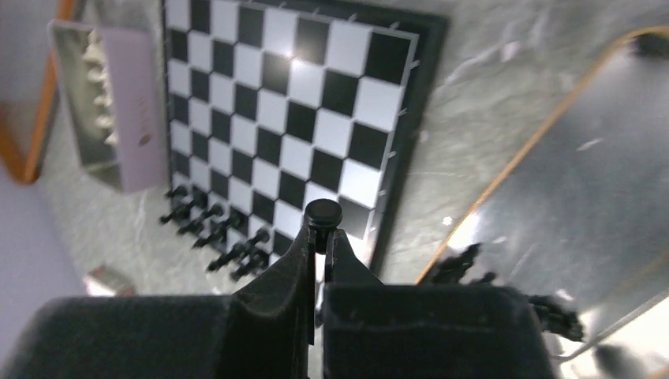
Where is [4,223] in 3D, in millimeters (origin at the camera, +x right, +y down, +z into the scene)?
(-673, 72, 678)

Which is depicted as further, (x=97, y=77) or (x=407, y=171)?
(x=97, y=77)

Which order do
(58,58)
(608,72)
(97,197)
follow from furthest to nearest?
(97,197), (58,58), (608,72)

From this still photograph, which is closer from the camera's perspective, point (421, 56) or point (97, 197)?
point (421, 56)

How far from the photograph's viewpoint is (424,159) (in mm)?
254

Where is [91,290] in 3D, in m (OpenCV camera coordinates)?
(-0.452, 0.185, 0.614)

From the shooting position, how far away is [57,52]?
40.3 centimetres

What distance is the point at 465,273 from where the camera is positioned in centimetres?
26.1

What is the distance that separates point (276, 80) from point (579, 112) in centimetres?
21.5

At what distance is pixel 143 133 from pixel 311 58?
0.261m

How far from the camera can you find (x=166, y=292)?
549 mm

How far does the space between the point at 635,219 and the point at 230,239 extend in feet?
1.149

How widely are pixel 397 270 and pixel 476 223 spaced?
0.085 m

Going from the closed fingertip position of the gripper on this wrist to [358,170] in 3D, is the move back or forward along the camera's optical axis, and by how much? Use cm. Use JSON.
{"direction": "forward", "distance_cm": 11.9}

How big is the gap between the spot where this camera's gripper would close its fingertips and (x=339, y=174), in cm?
13.3

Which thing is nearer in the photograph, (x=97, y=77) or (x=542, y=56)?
(x=542, y=56)

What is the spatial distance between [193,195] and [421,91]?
0.955ft

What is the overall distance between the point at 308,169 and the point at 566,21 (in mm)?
201

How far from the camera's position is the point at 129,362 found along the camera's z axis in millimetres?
30

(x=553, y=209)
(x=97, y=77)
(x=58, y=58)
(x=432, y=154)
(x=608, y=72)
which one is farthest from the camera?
(x=97, y=77)

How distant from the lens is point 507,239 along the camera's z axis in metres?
0.238

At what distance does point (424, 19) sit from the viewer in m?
0.211

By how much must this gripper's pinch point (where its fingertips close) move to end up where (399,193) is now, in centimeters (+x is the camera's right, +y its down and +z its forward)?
(5.2, -1.4, 11.9)

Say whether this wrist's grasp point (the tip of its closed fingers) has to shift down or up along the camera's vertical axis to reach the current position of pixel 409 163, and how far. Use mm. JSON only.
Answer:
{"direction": "up", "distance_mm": 37}

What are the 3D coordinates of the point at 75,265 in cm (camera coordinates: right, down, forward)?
(-58.4, 17.1, 74.5)

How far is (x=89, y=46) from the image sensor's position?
1.377 ft

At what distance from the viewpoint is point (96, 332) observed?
32 millimetres
